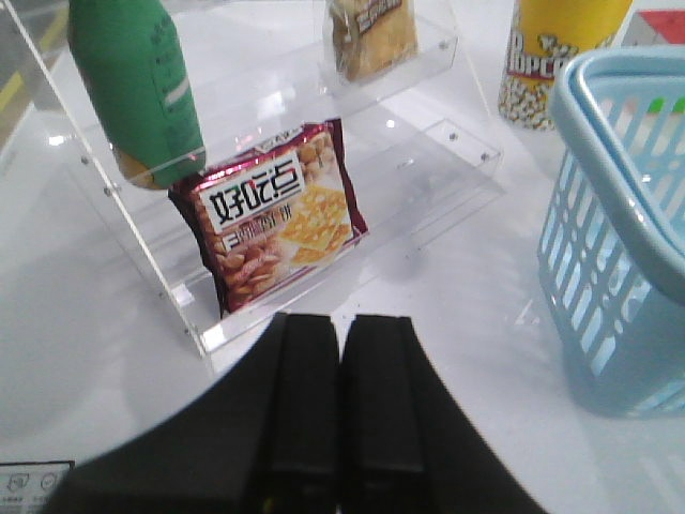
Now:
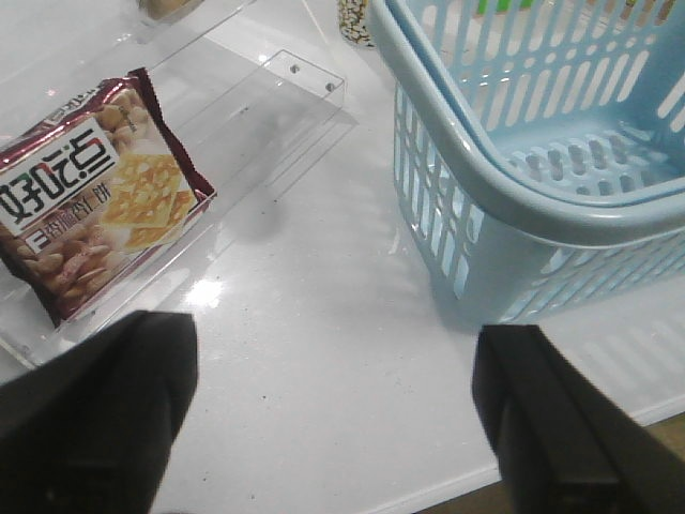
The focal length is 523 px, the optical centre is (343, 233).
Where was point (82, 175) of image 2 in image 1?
[276, 195]
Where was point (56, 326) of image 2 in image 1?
[221, 315]
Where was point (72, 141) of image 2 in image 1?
[275, 167]
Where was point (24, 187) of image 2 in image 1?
[233, 196]
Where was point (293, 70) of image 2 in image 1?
[452, 138]
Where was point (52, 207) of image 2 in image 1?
[248, 216]
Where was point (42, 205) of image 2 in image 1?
[241, 213]
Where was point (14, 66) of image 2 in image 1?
[216, 99]
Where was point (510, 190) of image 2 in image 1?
out of view
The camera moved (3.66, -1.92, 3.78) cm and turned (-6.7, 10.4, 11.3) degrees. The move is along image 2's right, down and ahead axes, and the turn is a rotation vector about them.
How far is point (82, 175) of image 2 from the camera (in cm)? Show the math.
Match in image 1: (276, 195)
Lens distortion: small
Corrected for the turn = (276, 195) rotated by (6.7, -10.4, -11.3) degrees = (162, 154)
Parallax in x = 162 − 82 = 80 px
Pixels from centre = 162 − 343 = -181 px
Depth = (focal length × move right − pixels from centre × move ahead) ÷ parallax = (523 × 3.66 − (-181) × 3.78) ÷ 80 = (1914.18 − (-684.18)) ÷ 80 = 2598.36 ÷ 80 = 32.5 cm
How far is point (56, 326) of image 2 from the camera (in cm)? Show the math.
Match in image 1: (221, 315)
Lens distortion: small
Corrected for the turn = (221, 315) rotated by (6.7, -10.4, -11.3) degrees = (132, 289)
Parallax in x = 132 − 56 = 76 px
Pixels from centre = 132 − 343 = -211 px
Depth = (focal length × move right − pixels from centre × move ahead) ÷ parallax = (523 × 3.66 − (-211) × 3.78) ÷ 76 = (1914.18 − (-797.58)) ÷ 76 = 2711.76 ÷ 76 = 35.7 cm
